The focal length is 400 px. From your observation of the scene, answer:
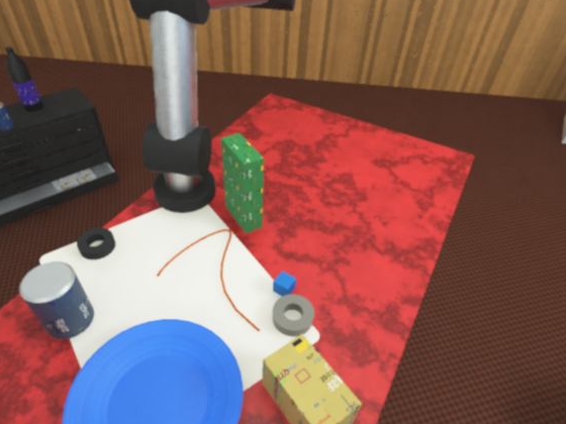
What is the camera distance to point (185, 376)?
0.583 meters

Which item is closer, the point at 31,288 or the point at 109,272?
the point at 31,288

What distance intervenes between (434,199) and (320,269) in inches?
13.37

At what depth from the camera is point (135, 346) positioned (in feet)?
1.978

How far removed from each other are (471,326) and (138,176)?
1942 mm

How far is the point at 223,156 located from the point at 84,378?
16.91 inches

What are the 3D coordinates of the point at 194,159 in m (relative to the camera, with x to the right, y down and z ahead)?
(-0.167, -0.100, 0.753)

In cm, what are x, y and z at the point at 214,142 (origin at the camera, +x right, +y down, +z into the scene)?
(-17.5, -17.8, 102.8)

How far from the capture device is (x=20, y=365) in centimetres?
58.4

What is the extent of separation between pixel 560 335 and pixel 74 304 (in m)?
1.950

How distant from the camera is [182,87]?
712 mm

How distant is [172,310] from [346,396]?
319 mm

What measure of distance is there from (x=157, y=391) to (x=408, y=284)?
0.459 meters

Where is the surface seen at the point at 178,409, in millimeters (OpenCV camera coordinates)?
(-146, 275, 549)

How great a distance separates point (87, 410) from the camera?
0.532 m

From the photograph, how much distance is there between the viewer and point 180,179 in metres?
0.805

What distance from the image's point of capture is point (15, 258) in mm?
1902

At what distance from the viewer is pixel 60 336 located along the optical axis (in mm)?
607

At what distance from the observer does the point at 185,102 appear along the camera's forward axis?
72.8cm
